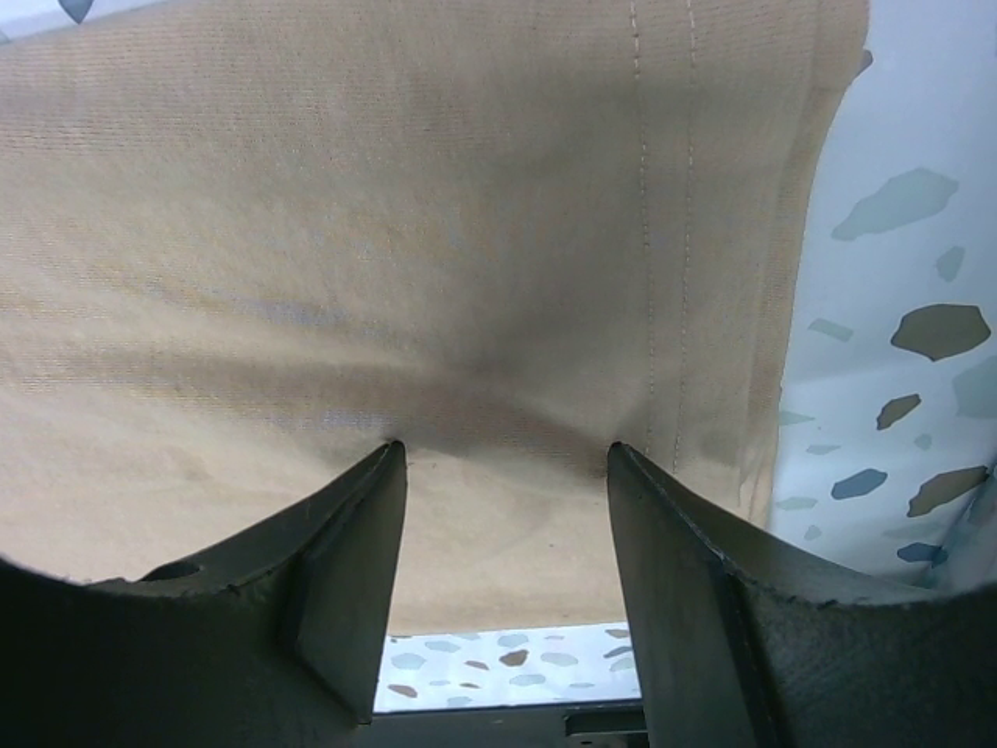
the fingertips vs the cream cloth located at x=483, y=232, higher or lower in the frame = lower
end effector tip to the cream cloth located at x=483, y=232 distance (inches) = 2.3
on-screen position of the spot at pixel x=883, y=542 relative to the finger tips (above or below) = below
